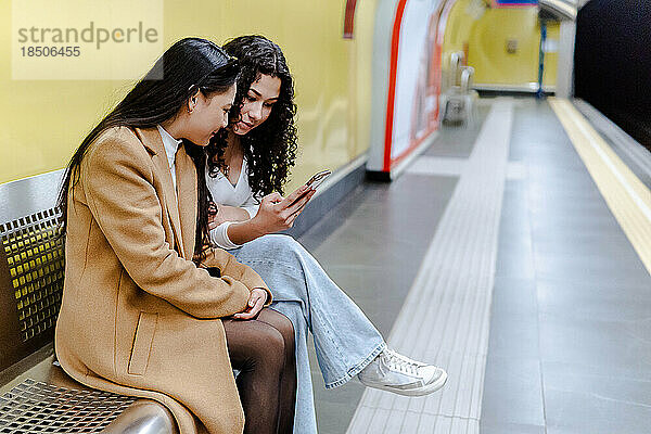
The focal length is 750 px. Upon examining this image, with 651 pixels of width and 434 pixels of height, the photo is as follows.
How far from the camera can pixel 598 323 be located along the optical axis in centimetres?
361

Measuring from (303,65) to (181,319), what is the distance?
340cm

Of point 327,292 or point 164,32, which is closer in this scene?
point 327,292

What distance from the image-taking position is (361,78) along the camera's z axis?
6824mm

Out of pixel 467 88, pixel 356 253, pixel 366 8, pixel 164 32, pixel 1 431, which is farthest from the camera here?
pixel 467 88

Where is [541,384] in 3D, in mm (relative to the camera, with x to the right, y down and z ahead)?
(840, 651, 2920)

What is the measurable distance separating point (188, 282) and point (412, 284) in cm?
255

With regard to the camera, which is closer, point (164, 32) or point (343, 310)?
point (343, 310)

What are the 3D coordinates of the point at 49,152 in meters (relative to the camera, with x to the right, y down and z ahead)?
(-0.84, -0.20, 2.29)

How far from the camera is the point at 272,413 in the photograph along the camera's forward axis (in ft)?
6.08

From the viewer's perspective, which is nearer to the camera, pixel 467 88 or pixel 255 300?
pixel 255 300

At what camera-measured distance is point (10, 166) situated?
2.11m

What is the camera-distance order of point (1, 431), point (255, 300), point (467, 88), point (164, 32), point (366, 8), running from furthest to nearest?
1. point (467, 88)
2. point (366, 8)
3. point (164, 32)
4. point (255, 300)
5. point (1, 431)

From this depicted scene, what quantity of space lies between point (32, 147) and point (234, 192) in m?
0.61

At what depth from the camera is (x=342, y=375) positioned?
2113 mm

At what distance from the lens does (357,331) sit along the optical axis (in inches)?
84.0

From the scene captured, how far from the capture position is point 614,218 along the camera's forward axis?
596 cm

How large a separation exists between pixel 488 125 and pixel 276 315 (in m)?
11.9

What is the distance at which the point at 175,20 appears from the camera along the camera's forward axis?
10.2 ft

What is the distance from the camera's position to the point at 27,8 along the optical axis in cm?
215

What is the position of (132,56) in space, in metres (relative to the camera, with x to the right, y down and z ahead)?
(-0.71, -0.59, 2.78)

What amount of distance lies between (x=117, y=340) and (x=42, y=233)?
16.4 inches

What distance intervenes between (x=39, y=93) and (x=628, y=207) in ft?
17.8
